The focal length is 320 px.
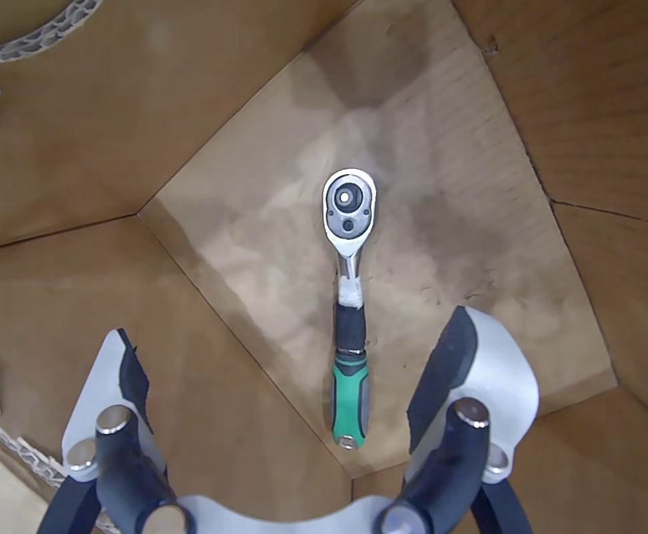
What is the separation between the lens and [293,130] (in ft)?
0.628

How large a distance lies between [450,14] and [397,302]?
0.164 metres

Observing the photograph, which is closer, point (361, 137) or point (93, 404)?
point (93, 404)

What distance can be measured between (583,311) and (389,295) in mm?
129

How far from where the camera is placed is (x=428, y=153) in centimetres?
19.1

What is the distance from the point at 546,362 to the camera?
22.7 cm

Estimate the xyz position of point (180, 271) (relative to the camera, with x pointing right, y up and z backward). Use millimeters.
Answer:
(-106, -5, -226)

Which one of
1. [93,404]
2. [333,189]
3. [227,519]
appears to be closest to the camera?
[227,519]

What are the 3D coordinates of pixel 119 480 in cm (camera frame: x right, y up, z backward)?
(-4.3, -4.5, -6.0)

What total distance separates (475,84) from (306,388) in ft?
0.757

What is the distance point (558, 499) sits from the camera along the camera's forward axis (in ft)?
0.595

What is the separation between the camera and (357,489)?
0.267m

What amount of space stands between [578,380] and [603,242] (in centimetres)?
12.7

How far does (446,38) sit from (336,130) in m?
0.072

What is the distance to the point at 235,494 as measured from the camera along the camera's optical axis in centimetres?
16.6

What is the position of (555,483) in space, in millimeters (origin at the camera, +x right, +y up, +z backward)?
(146, -136, -190)

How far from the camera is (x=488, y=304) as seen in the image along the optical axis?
21.7 centimetres

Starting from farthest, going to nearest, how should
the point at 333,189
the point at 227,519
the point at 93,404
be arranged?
the point at 333,189 → the point at 93,404 → the point at 227,519

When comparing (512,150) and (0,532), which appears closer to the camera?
(0,532)

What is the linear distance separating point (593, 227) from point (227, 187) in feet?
0.665

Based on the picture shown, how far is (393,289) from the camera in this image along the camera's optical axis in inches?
8.60

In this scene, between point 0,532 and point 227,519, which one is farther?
point 0,532

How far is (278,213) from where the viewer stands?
0.208m
